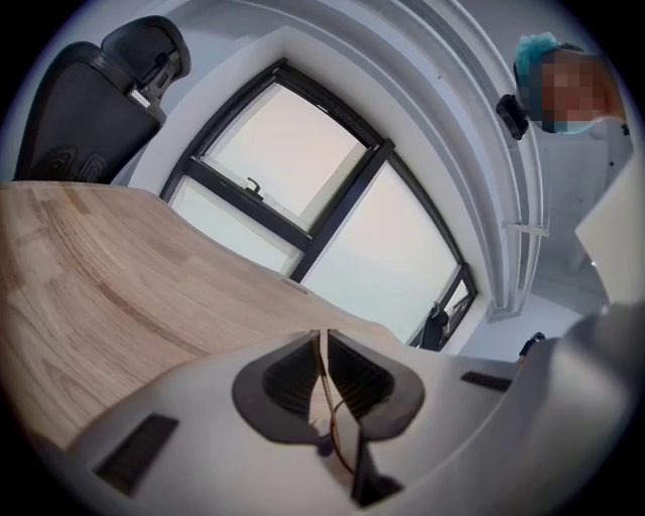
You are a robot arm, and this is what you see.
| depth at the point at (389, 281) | 1.18 m |
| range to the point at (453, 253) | 1.37 m |
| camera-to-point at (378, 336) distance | 0.63 m |
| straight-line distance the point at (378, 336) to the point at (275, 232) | 0.74 m |
